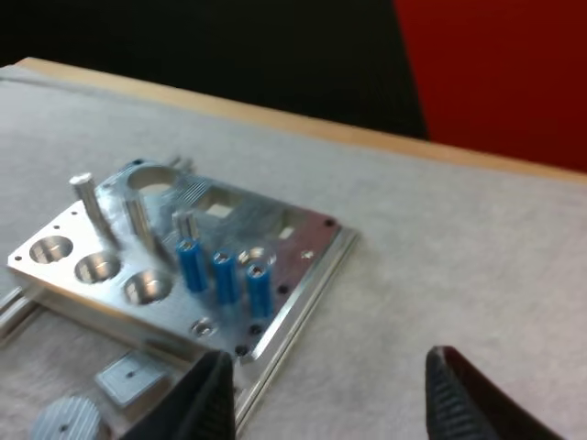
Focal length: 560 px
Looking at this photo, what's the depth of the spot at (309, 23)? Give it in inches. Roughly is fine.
In camera coordinates, the spot at (309, 23) has a depth of 40 in.
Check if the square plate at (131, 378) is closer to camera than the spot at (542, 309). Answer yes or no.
yes
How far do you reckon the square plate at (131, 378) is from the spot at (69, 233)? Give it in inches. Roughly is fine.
The distance from the square plate at (131, 378) to the spot at (69, 233) is 6 in.
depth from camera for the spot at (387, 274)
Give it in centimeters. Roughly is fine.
The depth of the spot at (387, 274) is 55 cm.
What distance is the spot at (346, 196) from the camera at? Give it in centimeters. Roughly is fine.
The spot at (346, 196) sits 65 cm from the camera.
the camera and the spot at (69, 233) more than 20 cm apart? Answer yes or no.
yes
